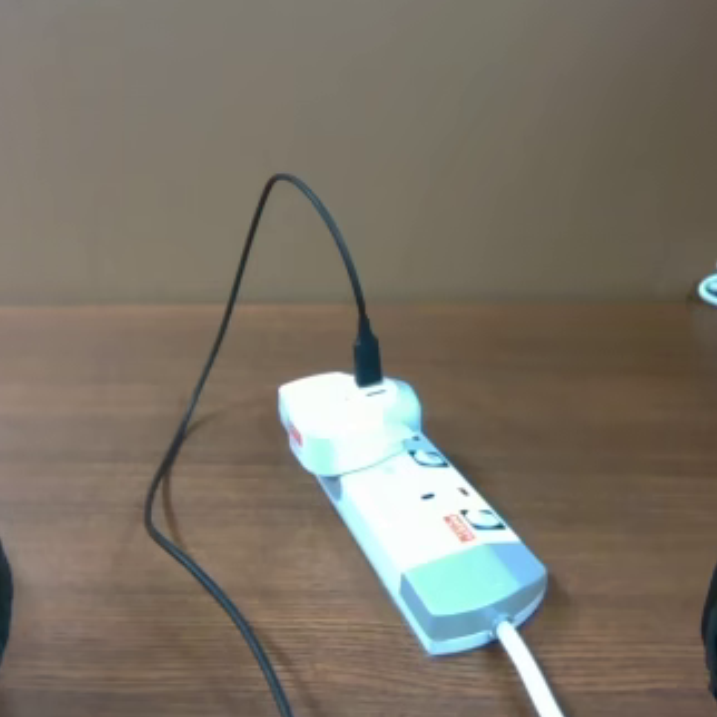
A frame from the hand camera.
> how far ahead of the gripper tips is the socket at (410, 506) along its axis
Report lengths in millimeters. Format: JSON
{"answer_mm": 215}
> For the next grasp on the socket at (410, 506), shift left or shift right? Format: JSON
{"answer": "right"}
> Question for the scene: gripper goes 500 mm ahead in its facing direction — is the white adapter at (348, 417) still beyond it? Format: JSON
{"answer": false}
